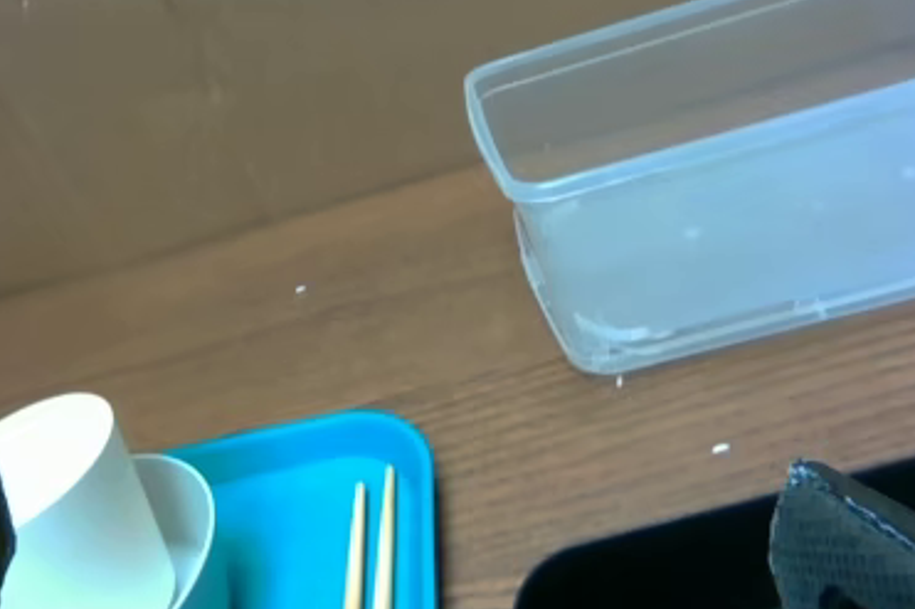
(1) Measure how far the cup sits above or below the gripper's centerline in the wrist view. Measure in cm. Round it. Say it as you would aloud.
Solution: sixteen centimetres down
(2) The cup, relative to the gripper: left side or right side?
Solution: left
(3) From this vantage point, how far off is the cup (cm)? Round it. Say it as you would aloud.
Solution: twenty-eight centimetres
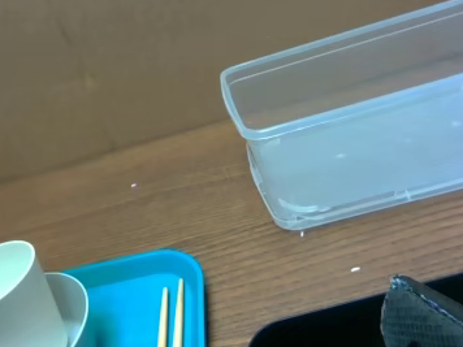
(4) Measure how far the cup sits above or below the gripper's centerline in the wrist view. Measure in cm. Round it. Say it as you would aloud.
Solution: sixteen centimetres down
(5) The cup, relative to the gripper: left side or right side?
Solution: left
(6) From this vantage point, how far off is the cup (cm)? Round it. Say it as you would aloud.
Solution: twenty-eight centimetres
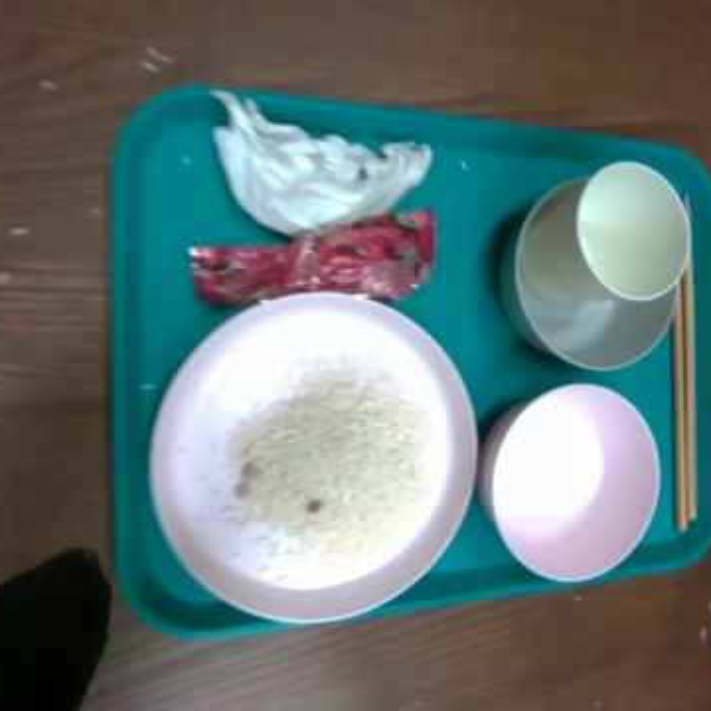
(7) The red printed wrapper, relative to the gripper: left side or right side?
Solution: left
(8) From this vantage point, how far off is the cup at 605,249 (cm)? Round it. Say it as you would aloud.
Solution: thirty-five centimetres
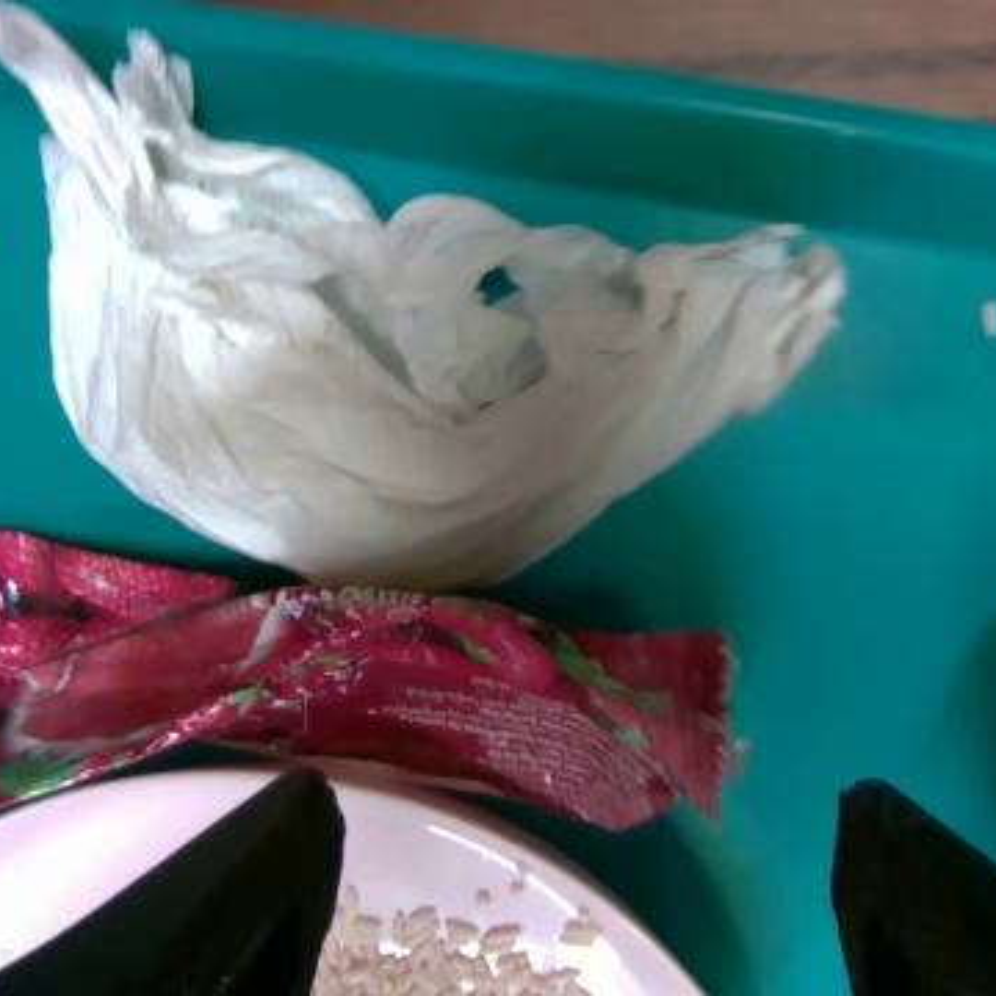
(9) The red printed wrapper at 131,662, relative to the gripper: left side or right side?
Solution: left
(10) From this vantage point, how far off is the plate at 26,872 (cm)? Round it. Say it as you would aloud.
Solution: sixteen centimetres
